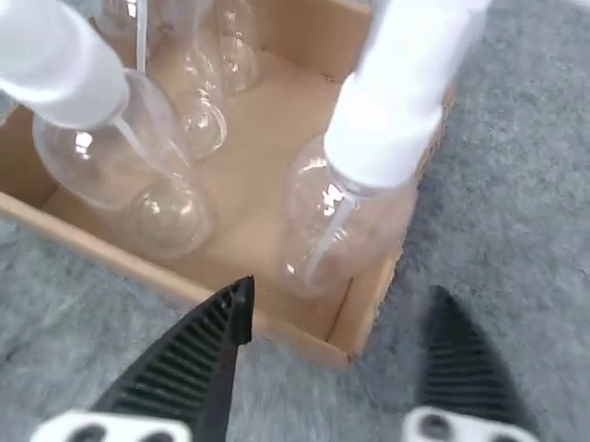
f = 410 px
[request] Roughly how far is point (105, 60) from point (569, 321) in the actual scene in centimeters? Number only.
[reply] 23.3
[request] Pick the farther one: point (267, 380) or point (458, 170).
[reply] point (458, 170)
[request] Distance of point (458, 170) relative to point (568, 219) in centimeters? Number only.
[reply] 6.6
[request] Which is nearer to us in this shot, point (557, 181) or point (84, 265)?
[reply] point (84, 265)
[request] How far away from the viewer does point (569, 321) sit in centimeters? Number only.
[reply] 21.3
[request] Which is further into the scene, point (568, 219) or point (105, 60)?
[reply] point (568, 219)
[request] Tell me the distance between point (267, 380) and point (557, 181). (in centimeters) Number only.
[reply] 19.8
